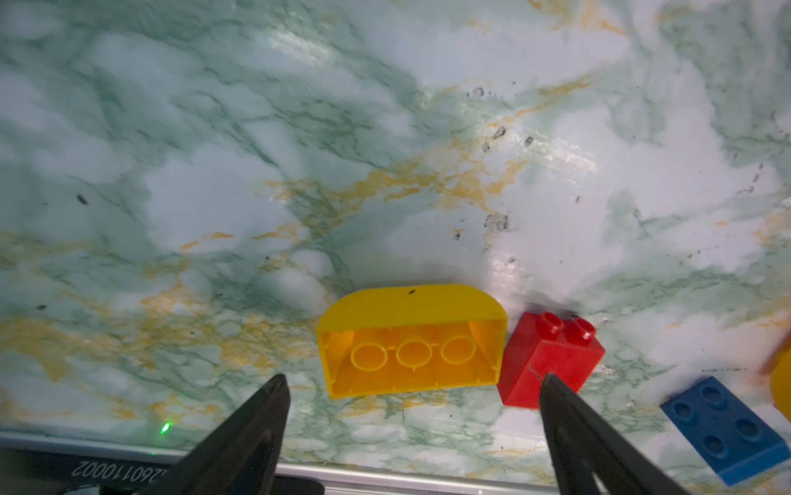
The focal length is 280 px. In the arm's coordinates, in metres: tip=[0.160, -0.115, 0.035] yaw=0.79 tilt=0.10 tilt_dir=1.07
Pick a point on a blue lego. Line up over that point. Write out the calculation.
Blue lego: at (729, 435)
Where the gripper would land: (408, 364)
Error right in the picture ≈ 0.156 m
Error up in the picture ≈ -0.058 m
Picture right, in the arm's axes = (cos(yaw), sin(yaw)) = (cos(0.79), sin(0.79)) = (0.704, 0.710)
Picture up, in the arm's axes = (-sin(yaw), cos(yaw)) = (-0.710, 0.704)
Move = error right × picture right + error up × picture up = 0.156 × (0.704, 0.710) + (-0.058) × (-0.710, 0.704) = (0.151, 0.070) m
New position = tip + move = (0.160, -0.115) + (0.151, 0.070) = (0.311, -0.045) m
Length of the move = √(0.151² + 0.070²) = 0.166 m
Already lined up (within 0.02 m)? 0.166 ≥ 0.02, so no
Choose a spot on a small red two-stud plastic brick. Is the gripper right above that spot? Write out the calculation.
Small red two-stud plastic brick: at (556, 346)
Where the gripper would land: (408, 364)
Error right in the picture ≈ 0.061 m
Error up in the picture ≈ -0.002 m
Picture right, in the arm's axes = (cos(yaw), sin(yaw)) = (cos(0.79), sin(0.79)) = (0.704, 0.710)
Picture up, in the arm's axes = (-sin(yaw), cos(yaw)) = (-0.710, 0.704)
Move = error right × picture right + error up × picture up = 0.061 × (0.704, 0.710) + (-0.002) × (-0.710, 0.704) = (0.044, 0.042) m
New position = tip + move = (0.160, -0.115) + (0.044, 0.042) = (0.204, -0.073) m
Length of the move = √(0.044² + 0.042²) = 0.061 m
Lined up (within 0.02 m)? 0.061 ≥ 0.02, so no
